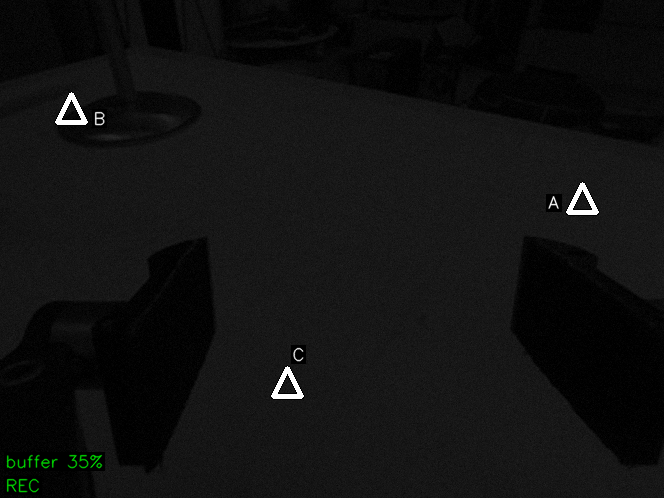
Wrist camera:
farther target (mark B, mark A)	mark B
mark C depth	22.1 cm
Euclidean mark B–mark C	45.9 cm
